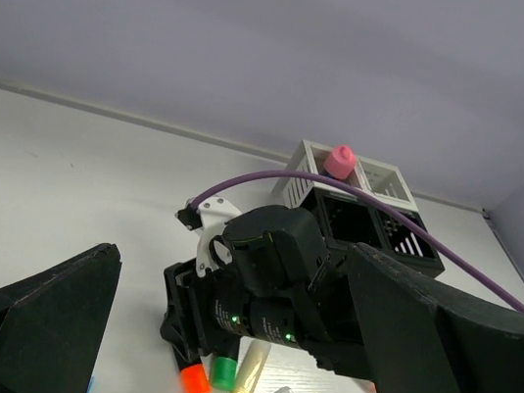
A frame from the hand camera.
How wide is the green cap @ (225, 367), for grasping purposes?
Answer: Around 1.1 inches across.
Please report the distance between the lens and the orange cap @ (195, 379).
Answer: Roughly 16.4 inches from the viewpoint.
